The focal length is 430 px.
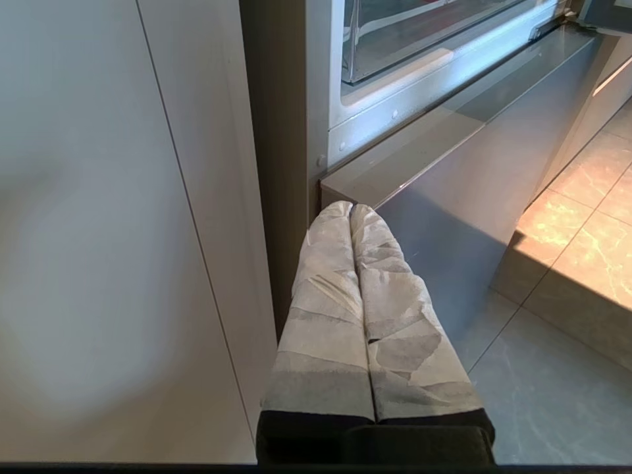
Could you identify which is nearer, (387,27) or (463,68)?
(387,27)

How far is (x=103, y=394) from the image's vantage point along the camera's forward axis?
31.9 cm

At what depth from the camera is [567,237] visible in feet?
4.725

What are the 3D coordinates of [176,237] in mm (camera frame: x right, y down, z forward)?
(-98, 0, 303)

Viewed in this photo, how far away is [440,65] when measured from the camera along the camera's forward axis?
0.467m

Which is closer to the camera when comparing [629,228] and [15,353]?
[15,353]

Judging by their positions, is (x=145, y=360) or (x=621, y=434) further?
(x=621, y=434)

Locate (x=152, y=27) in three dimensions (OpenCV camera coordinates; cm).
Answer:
(-8.4, -10.7, 21.9)

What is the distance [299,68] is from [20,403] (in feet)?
0.939

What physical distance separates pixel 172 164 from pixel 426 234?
12.13 inches

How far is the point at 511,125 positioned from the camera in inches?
20.64

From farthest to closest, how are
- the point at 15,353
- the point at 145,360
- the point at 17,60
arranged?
the point at 145,360 → the point at 15,353 → the point at 17,60

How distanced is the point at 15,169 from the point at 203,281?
172mm

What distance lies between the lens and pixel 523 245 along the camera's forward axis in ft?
4.620

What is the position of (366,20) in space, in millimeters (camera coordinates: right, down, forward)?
(44, -190, 376)

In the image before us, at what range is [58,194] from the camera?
22.3cm

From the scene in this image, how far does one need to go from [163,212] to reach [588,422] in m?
1.136

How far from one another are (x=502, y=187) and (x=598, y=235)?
3.428ft

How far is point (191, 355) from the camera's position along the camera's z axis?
1.261ft

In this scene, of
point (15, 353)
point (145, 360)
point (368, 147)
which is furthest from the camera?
point (368, 147)

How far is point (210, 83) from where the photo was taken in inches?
10.40

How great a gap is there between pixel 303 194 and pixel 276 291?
0.520 feet

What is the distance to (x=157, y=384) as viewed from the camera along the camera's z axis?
36.5cm
